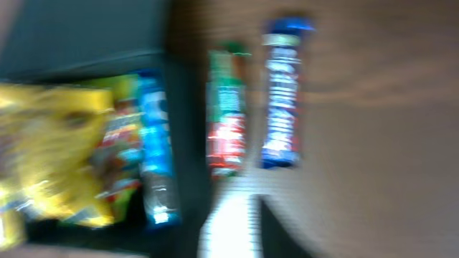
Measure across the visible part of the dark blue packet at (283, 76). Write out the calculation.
True size ≈ 14.2 cm
Edges: (273, 166), (290, 17)
Size in the image = sqrt((290 - 273)^2 + (166 - 17)^2) = 150 px
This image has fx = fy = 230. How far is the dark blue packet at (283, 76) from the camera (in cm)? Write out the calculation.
Depth = focal length * true size / size in the image = 230 * 14.2 / 150 = 21.8 cm
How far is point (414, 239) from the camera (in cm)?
22.8
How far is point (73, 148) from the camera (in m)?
0.236
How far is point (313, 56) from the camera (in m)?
0.229
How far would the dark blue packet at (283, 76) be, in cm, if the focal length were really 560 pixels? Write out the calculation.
Depth = focal length * true size / size in the image = 560 * 14.2 / 150 = 53.0 cm
